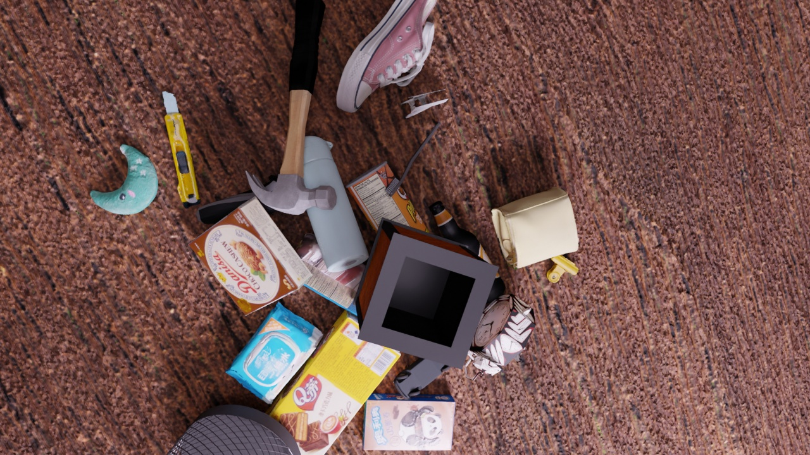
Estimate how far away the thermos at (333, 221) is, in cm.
87.2
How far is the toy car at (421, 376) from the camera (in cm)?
97.0
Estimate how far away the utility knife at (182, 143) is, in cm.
88.9
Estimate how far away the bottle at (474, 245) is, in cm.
94.4
